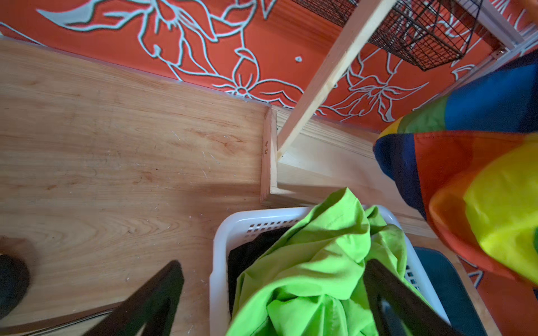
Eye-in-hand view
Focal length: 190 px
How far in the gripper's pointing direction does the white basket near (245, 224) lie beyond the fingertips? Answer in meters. 0.126 m.
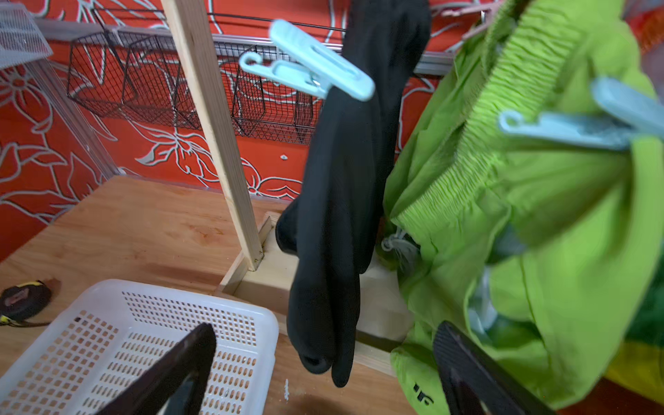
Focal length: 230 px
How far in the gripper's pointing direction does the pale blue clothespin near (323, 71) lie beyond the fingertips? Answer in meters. 0.073 m.
